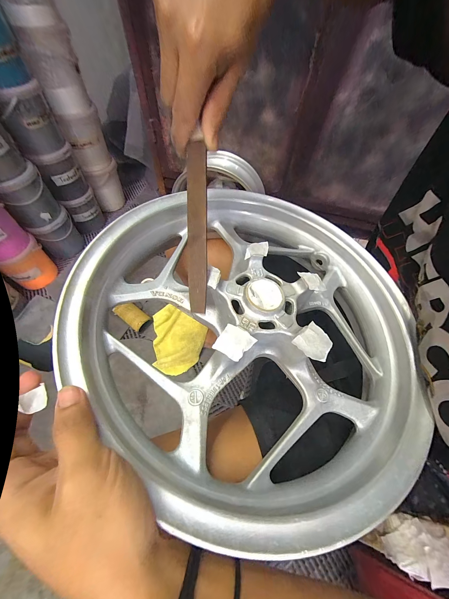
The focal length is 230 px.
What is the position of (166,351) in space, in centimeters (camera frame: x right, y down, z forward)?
(-19.4, 17.6, 76.0)

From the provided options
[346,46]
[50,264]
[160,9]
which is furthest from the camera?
[50,264]

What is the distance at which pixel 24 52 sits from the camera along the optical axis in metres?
0.70

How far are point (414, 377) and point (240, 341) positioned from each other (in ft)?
0.63

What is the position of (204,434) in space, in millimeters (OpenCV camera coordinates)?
(-18, 121, 204)

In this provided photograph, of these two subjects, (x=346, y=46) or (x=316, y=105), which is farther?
(x=316, y=105)

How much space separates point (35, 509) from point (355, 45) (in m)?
0.99

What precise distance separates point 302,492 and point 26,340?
0.97m

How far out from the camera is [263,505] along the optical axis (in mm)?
170

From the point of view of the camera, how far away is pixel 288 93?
2.379 feet

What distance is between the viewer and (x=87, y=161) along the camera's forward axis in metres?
0.95

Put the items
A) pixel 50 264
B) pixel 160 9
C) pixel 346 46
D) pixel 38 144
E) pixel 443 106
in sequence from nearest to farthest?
pixel 160 9 < pixel 346 46 < pixel 443 106 < pixel 38 144 < pixel 50 264

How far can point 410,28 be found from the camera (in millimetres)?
238

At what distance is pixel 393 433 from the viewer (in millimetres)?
209

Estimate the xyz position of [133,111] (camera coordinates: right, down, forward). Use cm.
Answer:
(-41.5, -86.0, 103.3)

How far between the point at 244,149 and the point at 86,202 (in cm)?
71.2

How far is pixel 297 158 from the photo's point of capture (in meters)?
0.85

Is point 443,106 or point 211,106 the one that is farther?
point 443,106

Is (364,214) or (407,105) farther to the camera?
(364,214)

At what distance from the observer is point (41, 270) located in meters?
0.88

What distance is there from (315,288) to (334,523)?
195mm

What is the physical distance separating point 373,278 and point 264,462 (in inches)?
10.51

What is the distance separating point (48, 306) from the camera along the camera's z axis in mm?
869
